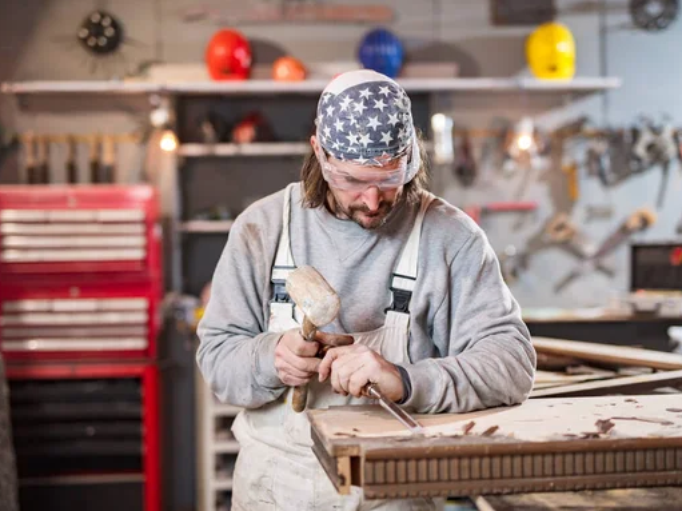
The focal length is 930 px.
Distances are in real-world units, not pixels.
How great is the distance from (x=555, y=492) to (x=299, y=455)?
66 cm

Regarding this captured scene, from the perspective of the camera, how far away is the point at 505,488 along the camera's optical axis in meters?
1.45

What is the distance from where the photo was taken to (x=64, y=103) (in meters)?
5.54

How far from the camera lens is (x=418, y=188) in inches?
82.4

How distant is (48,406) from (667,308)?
3.28m

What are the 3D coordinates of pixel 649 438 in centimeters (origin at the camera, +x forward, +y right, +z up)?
(146, 49, -29)

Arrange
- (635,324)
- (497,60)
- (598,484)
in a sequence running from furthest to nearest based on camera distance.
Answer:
(497,60), (635,324), (598,484)

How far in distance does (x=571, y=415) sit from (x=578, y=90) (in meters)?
4.29

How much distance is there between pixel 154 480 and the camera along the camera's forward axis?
4.95m

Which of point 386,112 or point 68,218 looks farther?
point 68,218

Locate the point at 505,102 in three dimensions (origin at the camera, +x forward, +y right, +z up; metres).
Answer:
(5.60, 0.99, 0.93)

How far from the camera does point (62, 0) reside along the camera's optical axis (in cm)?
558

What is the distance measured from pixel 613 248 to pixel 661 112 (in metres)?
0.89

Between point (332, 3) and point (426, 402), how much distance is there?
4268mm

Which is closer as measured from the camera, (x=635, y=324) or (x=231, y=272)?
(x=231, y=272)

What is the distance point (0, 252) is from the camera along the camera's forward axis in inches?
192

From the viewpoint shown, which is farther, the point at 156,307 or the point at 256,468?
the point at 156,307

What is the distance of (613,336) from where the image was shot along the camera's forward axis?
4.79m

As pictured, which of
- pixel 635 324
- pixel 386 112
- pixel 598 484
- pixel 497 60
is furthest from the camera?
pixel 497 60

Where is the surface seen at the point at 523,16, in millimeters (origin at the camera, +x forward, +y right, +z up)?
(5641, 1117, 1459)

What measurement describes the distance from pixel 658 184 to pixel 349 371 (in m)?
4.39

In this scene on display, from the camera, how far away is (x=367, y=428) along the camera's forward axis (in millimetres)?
1575

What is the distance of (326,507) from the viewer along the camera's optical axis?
6.39 feet
